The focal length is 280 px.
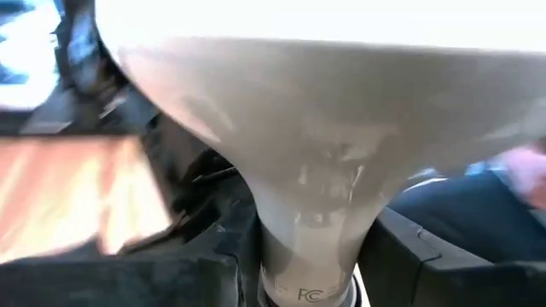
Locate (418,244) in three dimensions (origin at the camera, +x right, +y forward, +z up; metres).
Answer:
(0.033, 0.064, -0.020)

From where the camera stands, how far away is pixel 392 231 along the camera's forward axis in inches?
2.78

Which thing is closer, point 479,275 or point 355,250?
point 479,275

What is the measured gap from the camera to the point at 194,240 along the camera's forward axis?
0.224 feet

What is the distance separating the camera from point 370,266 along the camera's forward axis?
79 mm

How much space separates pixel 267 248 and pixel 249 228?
0.046ft

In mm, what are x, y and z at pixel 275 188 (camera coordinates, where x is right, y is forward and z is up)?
(0, 66, -8)

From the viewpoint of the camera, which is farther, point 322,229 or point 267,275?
point 267,275

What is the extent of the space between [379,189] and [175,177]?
0.320 feet

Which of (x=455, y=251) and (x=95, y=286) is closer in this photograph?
(x=95, y=286)

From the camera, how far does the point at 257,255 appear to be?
8.2 cm

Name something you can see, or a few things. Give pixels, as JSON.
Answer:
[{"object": "lightbulb", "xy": [311, 170]}]

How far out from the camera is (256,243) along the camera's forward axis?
0.260ft

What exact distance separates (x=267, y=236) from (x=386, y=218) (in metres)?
0.034

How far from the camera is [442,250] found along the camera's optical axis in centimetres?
6.1

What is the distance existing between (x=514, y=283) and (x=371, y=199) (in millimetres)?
31

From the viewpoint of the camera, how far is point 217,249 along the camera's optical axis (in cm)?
6.3

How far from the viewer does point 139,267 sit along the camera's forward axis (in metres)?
0.036
